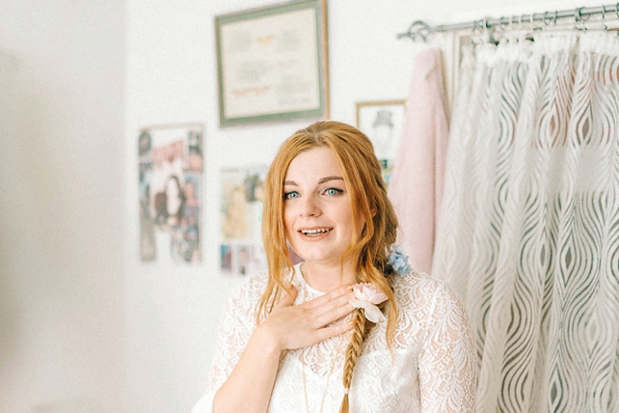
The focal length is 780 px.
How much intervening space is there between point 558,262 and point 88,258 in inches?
39.7

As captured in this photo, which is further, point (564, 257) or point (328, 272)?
point (564, 257)

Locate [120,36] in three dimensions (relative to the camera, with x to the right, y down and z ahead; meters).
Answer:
(-0.17, -0.15, 0.69)

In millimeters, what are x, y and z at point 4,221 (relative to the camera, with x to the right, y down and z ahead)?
(-238, 12, 612)

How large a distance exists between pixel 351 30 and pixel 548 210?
67 cm

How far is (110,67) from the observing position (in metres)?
0.68

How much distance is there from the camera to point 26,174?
0.63 meters

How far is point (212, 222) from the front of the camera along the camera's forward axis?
2.04 metres

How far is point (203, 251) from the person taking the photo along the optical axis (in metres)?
1.98

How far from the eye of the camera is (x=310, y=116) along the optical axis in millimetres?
1905

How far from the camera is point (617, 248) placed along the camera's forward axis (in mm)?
1387

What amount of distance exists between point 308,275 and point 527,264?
1.84 ft

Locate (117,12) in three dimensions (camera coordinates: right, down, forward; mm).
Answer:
(-169, -171, 695)

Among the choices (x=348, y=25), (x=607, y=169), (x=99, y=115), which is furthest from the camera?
(x=348, y=25)

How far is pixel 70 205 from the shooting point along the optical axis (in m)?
0.66

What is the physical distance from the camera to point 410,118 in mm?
1670

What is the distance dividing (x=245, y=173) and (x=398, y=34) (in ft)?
1.77

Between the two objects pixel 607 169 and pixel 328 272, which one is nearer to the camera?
pixel 328 272

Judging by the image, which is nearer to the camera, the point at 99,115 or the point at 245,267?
the point at 99,115

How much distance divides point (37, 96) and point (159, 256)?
202 millimetres

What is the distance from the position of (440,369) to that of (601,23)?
0.85 m

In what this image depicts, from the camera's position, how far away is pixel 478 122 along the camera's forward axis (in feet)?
5.16

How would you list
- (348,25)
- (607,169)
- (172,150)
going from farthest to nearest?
(348,25) → (607,169) → (172,150)
